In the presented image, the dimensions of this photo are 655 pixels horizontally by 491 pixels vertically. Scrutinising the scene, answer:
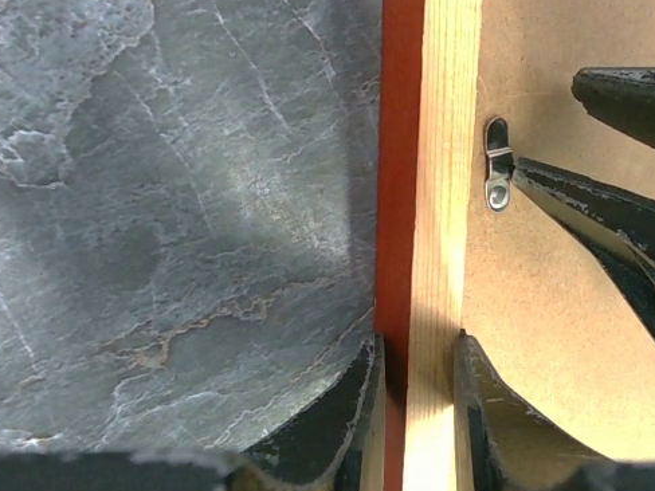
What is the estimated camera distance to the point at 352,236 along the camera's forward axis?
0.467 ft

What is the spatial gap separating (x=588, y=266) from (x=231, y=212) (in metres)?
0.103

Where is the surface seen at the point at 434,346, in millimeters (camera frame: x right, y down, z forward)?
(25, 24, 136)

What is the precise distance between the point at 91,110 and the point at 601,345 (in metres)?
0.151

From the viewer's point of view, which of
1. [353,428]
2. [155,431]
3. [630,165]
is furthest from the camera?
[630,165]

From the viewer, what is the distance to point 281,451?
79 mm

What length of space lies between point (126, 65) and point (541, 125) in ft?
0.317

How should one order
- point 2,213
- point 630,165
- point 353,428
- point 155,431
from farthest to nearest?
point 630,165 → point 155,431 → point 2,213 → point 353,428

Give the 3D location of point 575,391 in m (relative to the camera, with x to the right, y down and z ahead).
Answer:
(0.079, 0.046, 0.173)

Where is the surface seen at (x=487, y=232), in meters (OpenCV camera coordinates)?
(0.042, -0.003, 0.148)

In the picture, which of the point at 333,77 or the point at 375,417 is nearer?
the point at 375,417

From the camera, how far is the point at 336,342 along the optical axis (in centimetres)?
14.8

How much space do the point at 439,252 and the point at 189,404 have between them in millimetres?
66

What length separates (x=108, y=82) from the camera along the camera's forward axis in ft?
0.382

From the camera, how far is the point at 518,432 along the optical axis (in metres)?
0.082

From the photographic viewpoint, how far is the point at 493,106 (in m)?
0.140

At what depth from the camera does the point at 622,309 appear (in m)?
0.171

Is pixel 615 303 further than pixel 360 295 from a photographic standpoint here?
Yes

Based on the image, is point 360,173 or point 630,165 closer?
point 360,173

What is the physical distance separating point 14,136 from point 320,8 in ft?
0.206

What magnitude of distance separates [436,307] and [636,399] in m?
0.102

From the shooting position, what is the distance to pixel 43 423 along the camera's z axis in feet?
0.414

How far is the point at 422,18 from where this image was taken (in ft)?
0.382
